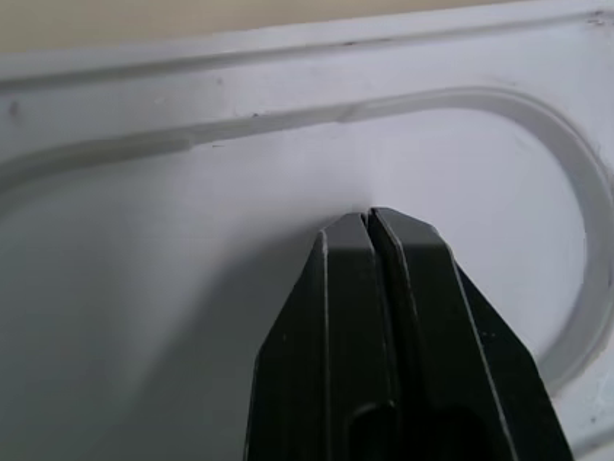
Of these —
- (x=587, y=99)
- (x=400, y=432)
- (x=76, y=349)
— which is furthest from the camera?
(x=587, y=99)

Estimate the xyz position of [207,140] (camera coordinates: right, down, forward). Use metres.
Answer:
(-0.016, -0.015, 0.094)

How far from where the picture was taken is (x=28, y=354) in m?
0.083

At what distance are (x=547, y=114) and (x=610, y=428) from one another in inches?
2.42

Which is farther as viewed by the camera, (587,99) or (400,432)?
(587,99)

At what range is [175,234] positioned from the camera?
91mm

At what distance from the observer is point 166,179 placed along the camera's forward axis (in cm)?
9.1

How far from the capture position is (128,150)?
8.8 cm

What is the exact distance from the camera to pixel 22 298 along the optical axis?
0.273 ft

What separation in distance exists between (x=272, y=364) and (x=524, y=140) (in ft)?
0.258

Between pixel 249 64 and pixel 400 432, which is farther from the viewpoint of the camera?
pixel 249 64

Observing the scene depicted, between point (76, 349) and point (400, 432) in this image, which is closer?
point (400, 432)

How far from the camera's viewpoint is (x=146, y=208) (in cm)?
9.0

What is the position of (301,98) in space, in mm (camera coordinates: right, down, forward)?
(-1, -22, 96)

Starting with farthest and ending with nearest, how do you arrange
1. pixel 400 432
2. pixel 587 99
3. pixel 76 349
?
1. pixel 587 99
2. pixel 76 349
3. pixel 400 432

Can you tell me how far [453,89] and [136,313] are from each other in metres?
0.070

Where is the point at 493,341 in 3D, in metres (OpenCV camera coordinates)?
(0.021, 0.013, 0.066)

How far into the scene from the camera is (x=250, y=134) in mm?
96

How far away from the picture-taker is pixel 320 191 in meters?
0.100

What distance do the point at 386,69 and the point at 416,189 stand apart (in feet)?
0.075

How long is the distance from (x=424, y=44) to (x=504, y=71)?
0.060 ft

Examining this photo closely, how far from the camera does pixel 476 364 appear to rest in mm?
63
